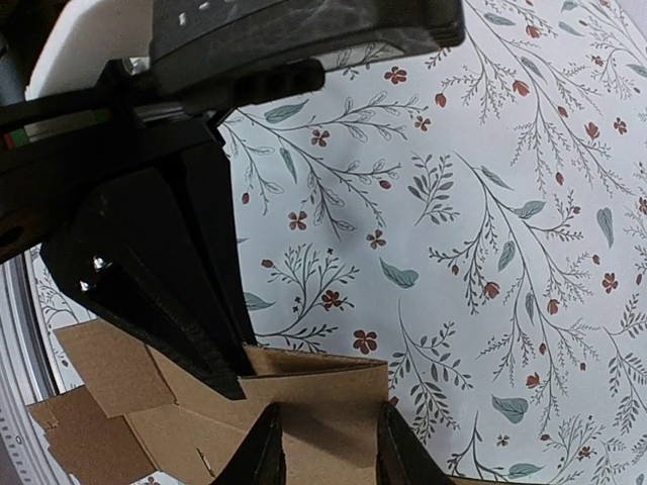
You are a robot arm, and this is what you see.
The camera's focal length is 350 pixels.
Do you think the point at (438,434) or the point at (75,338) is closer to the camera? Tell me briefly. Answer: The point at (75,338), by the look of it.
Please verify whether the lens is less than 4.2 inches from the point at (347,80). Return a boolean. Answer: False
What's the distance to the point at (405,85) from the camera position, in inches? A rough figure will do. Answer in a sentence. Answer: Its depth is about 9 inches.
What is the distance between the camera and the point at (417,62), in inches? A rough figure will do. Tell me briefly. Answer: 10 inches or so.
